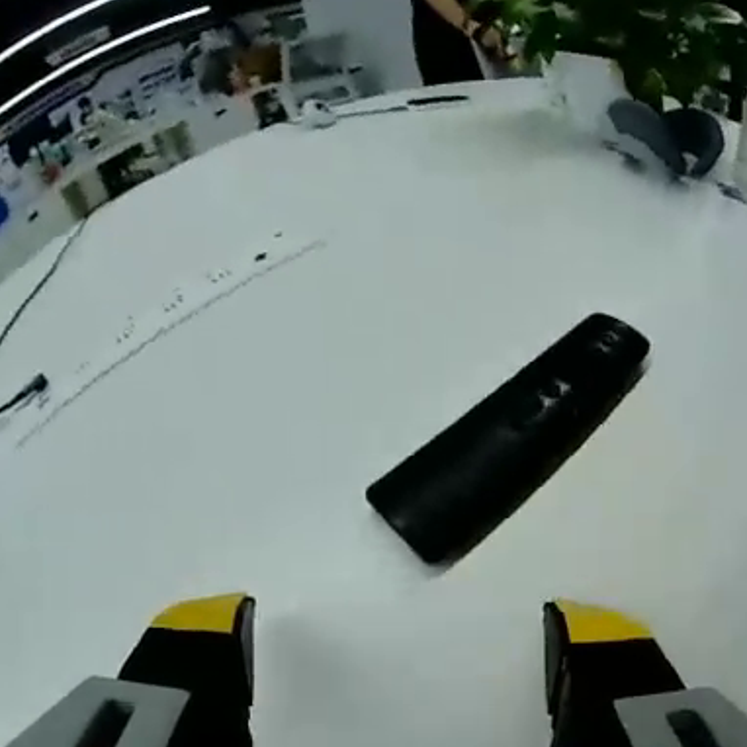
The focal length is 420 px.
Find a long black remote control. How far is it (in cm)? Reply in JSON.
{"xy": [468, 480], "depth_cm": 15.1}
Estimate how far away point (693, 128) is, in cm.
33.9
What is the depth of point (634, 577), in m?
0.126
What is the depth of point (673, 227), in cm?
28.1
